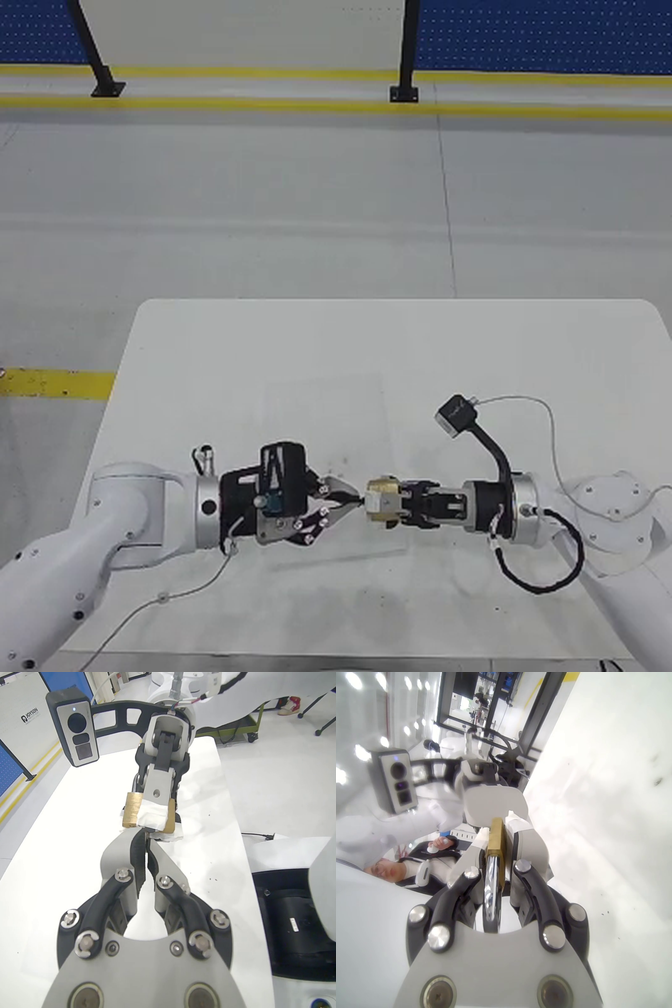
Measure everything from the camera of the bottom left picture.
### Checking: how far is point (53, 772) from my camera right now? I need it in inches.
It's roughly 74.4in from the lens.

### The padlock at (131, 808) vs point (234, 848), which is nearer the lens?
Going with the padlock at (131, 808).

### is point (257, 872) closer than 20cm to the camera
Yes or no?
No

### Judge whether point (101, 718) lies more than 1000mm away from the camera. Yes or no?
Yes

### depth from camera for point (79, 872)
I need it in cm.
It's about 31.7cm away.

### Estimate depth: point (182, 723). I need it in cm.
About 14.8cm.

